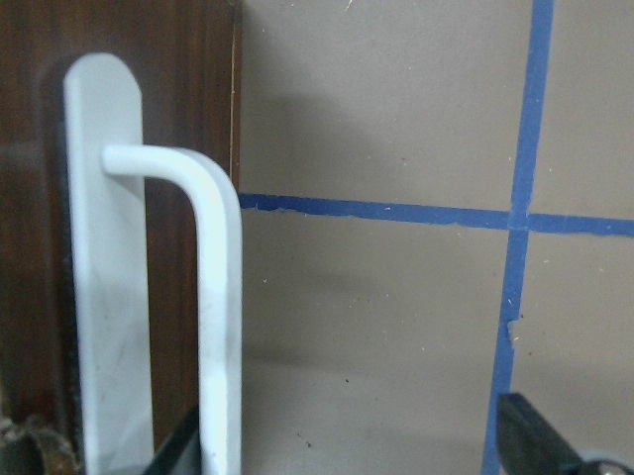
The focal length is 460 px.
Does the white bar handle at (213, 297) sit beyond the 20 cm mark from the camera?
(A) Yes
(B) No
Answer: B
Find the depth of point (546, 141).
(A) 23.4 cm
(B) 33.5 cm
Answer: A
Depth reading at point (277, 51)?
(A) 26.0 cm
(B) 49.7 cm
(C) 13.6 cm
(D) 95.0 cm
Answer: A
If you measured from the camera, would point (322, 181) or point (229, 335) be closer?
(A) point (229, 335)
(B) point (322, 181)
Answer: A
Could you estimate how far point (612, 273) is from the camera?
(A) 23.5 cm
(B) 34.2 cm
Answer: A
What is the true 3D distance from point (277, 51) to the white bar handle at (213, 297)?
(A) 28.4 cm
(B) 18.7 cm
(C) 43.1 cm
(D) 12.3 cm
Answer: B
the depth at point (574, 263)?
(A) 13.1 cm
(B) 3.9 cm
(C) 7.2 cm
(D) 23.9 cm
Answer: D
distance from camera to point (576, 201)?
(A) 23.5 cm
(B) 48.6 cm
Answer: A
